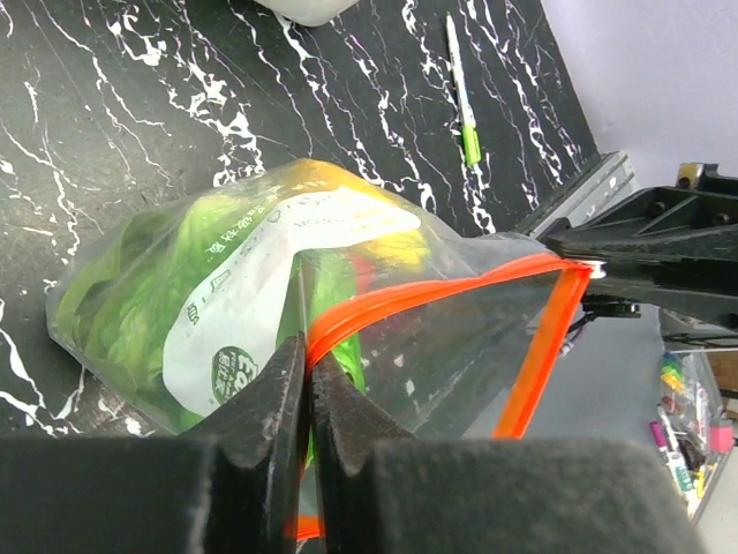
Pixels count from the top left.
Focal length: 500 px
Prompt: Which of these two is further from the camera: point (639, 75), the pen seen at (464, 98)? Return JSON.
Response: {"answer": "point (639, 75)"}

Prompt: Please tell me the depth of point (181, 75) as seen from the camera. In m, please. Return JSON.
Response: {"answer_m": 0.37}

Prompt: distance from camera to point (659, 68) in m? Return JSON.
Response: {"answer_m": 0.68}

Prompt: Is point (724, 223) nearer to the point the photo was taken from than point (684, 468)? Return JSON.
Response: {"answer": true}

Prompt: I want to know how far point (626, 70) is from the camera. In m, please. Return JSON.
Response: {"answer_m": 0.70}

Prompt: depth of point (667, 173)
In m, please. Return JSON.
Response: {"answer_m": 0.75}

